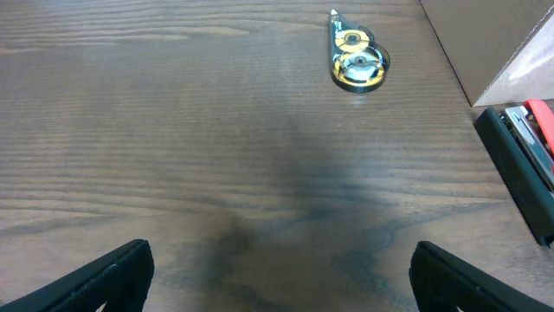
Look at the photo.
The distance from the gripper fingertips to the box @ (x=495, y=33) is what (millimeters)? Answer: That's about 209 millimeters.
